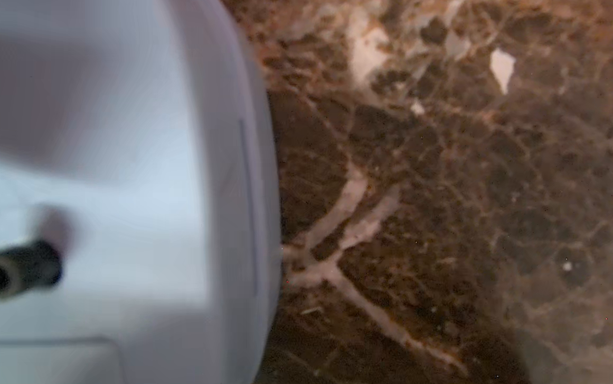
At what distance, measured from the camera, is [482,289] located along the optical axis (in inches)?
3.31

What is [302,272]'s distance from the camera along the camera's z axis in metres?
0.09

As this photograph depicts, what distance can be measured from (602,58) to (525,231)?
0.04 meters

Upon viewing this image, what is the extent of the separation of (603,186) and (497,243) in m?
0.03

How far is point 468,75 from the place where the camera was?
0.257 feet

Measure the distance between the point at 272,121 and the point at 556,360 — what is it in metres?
0.09

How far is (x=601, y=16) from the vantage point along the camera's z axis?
2.87 inches

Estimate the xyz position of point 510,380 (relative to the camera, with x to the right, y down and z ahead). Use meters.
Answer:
(0.055, 0.047, 0.086)

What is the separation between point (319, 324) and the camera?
0.09 metres

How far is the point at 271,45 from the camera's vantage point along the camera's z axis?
0.274 feet

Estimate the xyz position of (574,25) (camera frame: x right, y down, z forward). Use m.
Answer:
(0.059, -0.034, 0.074)

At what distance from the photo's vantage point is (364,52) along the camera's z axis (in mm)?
81

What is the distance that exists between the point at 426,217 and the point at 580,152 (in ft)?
0.13

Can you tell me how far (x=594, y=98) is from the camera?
0.07 metres
